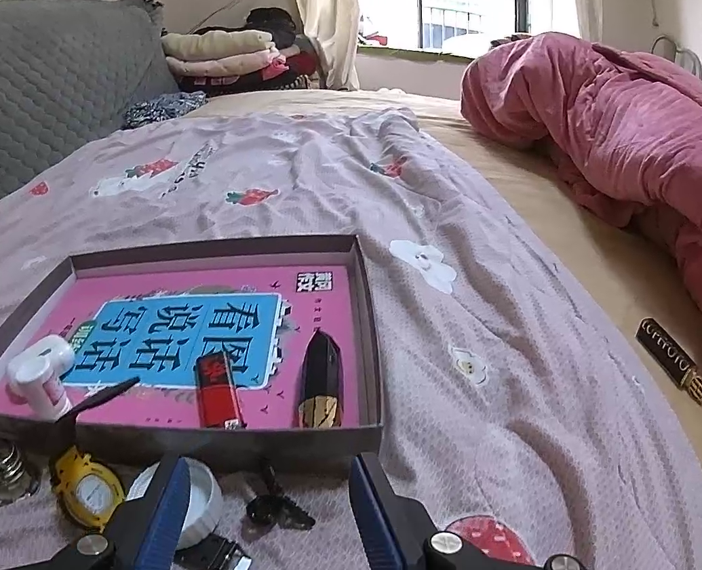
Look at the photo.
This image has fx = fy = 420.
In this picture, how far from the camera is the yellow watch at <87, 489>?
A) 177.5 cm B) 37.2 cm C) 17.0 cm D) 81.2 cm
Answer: C
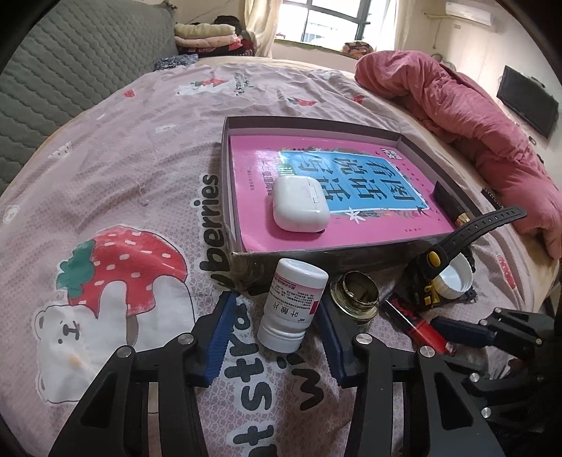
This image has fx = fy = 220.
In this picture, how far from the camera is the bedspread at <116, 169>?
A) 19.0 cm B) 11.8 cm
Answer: A
